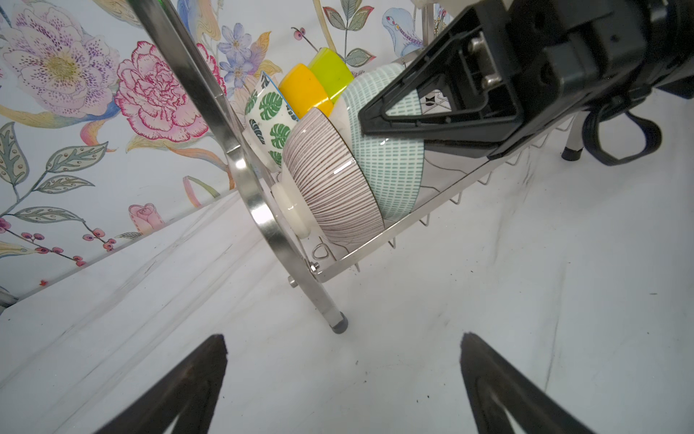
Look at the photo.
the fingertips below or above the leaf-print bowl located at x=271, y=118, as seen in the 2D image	below
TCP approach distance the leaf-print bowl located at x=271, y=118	19 cm
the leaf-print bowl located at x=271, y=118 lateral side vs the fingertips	left
